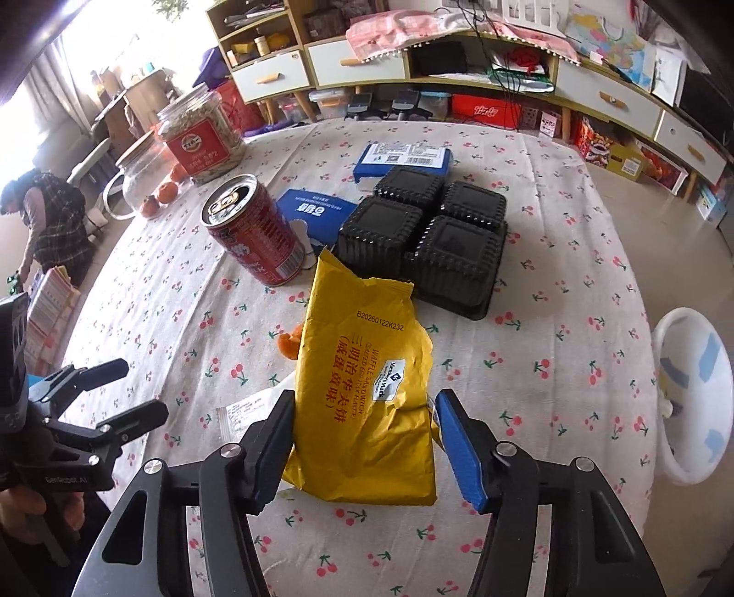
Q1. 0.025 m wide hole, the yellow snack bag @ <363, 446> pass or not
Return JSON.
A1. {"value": false}

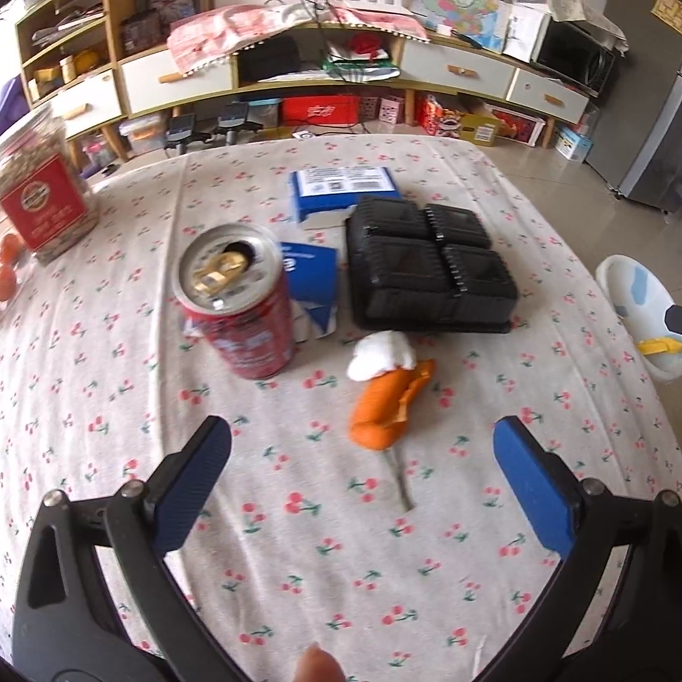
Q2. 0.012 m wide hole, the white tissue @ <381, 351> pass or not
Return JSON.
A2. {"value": false}

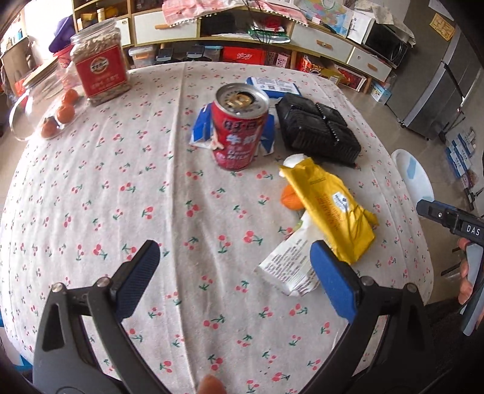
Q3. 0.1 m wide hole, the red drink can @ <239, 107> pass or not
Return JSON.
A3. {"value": true}

